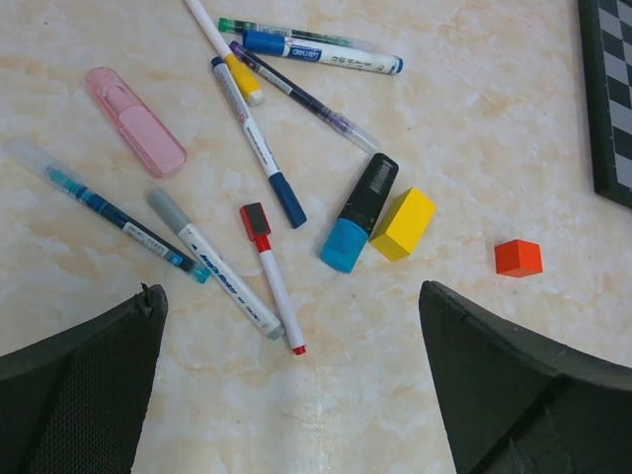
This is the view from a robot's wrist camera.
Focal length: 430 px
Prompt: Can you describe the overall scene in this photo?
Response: A pale, marbled surface is scattered with pens, markers and highlighters, along with a couple of small coloured blocks. Two dark gripper fingers reach in from the bottom corners. Part of a dark checkered board shows at the upper right.

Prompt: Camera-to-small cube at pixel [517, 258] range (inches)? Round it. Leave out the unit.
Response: 14

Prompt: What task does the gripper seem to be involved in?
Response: Possibly picking up or sorting stationery

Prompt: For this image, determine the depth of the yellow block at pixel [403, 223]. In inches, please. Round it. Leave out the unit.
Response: 12

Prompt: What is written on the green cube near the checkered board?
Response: That cube is red-orange, with no visible writing.

